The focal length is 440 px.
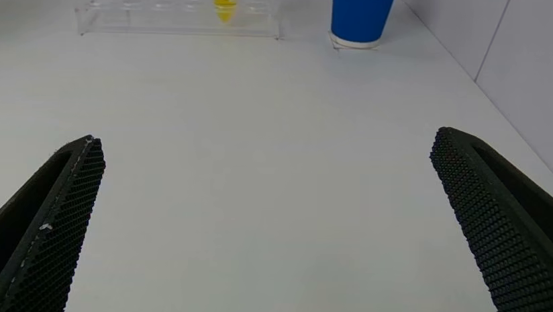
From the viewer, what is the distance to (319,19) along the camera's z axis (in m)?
0.577

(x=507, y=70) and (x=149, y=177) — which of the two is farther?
(x=507, y=70)

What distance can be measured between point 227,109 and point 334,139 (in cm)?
9.8

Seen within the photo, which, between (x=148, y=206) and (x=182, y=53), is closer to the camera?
(x=148, y=206)

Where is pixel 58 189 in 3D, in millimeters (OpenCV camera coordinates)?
(-49, 8, 94)

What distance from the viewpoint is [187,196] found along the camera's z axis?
29.8 centimetres

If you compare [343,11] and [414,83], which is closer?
[414,83]

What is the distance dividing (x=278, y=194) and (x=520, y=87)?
24.5 cm

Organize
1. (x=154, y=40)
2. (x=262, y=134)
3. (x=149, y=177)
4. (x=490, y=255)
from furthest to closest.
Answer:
1. (x=154, y=40)
2. (x=262, y=134)
3. (x=149, y=177)
4. (x=490, y=255)

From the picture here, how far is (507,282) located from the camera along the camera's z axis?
9.3 cm

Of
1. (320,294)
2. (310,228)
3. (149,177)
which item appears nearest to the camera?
(320,294)

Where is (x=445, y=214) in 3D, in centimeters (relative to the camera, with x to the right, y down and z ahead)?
(11.4, 4.0, 30.9)

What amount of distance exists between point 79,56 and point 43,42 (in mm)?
59

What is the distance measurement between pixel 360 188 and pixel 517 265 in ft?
0.769

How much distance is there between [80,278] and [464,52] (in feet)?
1.458

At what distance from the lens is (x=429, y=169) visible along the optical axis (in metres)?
0.348

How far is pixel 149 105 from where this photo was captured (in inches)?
15.16

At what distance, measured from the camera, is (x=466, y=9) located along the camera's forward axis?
494mm

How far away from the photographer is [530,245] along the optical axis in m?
0.086

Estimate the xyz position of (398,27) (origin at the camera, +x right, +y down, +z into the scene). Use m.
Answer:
(0.153, -0.162, 0.575)

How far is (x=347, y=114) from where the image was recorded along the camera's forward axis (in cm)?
40.1

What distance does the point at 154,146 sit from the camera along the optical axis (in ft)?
1.110

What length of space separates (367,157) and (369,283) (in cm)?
12.1
